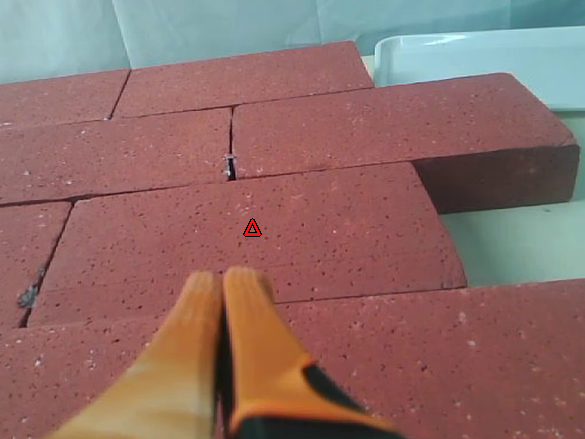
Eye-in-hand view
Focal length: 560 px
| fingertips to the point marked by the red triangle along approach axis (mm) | 216 |
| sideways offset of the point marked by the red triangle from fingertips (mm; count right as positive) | 18 |
